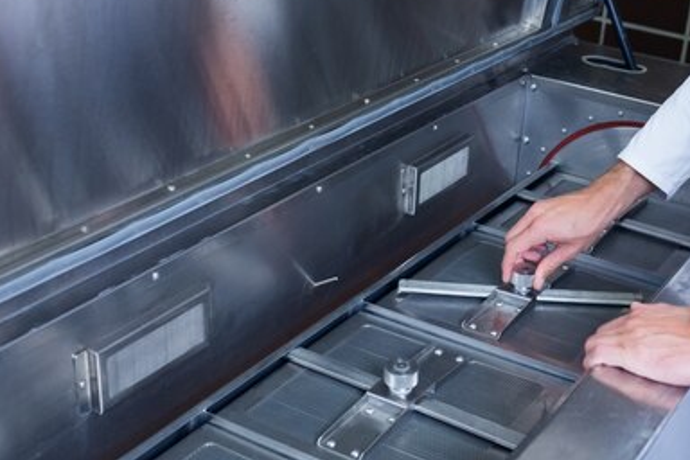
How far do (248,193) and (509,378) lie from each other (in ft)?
1.25

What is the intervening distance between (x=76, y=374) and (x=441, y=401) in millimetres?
403

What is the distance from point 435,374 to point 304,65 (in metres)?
0.42

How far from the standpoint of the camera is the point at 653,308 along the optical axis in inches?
40.0

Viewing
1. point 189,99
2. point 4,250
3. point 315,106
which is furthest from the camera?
point 315,106

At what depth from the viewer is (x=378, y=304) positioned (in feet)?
4.40

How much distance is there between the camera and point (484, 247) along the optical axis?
1492mm

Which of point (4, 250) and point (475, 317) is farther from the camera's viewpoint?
point (475, 317)

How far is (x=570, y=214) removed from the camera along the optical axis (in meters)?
1.25

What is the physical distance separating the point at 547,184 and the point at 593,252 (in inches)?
10.6

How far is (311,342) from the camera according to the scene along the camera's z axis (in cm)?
125

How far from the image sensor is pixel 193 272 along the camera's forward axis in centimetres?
112

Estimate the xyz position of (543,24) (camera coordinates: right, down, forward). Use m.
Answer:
(0.36, -0.37, 1.84)

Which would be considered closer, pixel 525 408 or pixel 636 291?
pixel 525 408

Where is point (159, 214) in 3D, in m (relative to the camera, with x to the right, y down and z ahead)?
(-0.20, -0.02, 1.10)

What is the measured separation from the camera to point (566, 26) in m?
1.91

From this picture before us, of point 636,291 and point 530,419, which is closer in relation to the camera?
point 530,419

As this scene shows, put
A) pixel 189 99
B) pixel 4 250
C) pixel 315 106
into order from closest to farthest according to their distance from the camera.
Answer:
pixel 4 250 → pixel 189 99 → pixel 315 106

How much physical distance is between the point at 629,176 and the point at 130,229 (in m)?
0.64

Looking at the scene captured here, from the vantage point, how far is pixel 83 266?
1011 millimetres

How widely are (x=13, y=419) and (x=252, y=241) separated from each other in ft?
1.19

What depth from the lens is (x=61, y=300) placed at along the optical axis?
3.21 ft

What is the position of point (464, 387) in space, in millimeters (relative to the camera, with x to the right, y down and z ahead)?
(141, 185, 1191)
